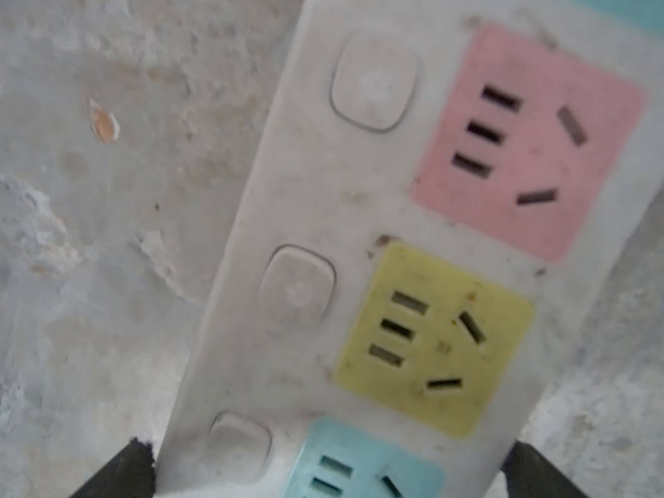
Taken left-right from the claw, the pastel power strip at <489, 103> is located 0.03 metres right.
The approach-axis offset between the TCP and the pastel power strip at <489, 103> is 0.01 metres.
